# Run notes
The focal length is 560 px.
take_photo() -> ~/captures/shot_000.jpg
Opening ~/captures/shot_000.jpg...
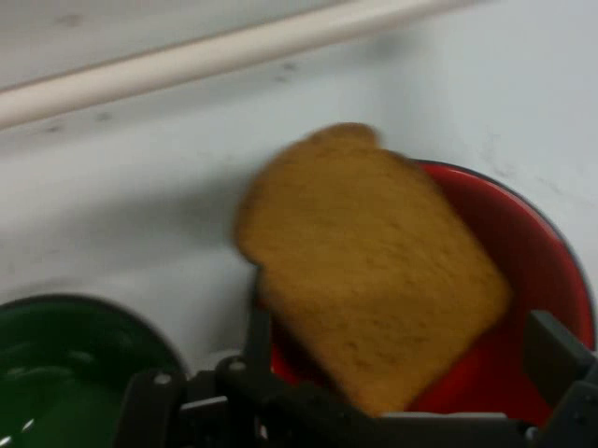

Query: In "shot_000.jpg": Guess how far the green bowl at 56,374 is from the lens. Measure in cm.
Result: 33.0 centimetres
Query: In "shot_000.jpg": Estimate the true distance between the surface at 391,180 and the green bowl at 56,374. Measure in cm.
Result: 22.2 centimetres
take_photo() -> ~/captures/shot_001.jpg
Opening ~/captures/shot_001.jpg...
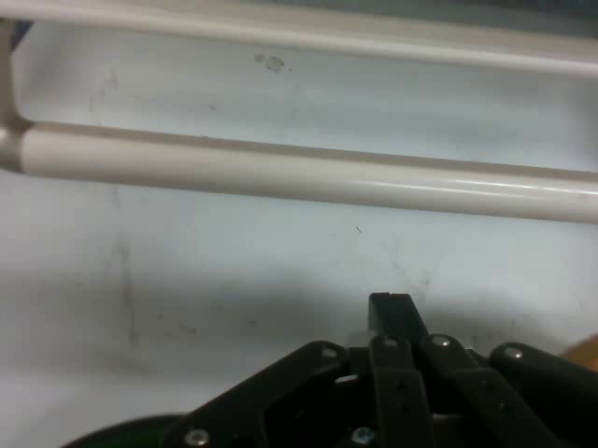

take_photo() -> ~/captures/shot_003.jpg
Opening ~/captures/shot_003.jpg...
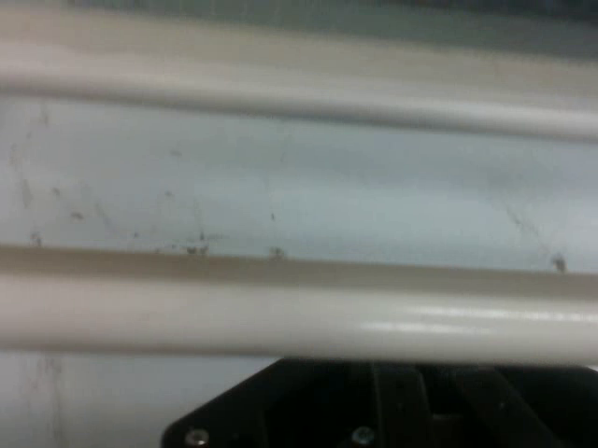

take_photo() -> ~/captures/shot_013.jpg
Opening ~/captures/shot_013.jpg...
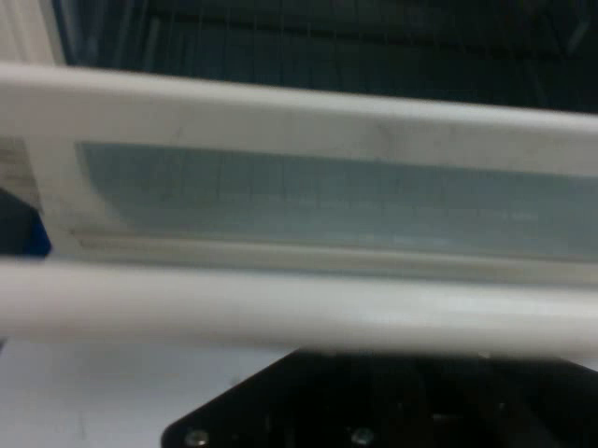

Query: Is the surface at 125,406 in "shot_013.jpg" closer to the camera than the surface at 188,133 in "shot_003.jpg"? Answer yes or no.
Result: No
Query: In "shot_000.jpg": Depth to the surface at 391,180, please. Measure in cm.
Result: 27.2 centimetres
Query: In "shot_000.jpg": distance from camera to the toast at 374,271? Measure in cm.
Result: 26.6 centimetres
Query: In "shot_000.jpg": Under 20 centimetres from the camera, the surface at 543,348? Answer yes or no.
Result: Yes
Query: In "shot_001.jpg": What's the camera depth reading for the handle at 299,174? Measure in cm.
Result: 19.8 centimetres
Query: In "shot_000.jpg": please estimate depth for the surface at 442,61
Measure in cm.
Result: 36.9 centimetres
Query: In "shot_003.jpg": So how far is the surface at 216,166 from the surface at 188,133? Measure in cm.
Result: 2.2 centimetres
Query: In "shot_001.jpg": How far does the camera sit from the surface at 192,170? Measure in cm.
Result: 19.8 centimetres
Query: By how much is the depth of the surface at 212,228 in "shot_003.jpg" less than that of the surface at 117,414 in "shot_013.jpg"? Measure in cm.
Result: 9.9 centimetres
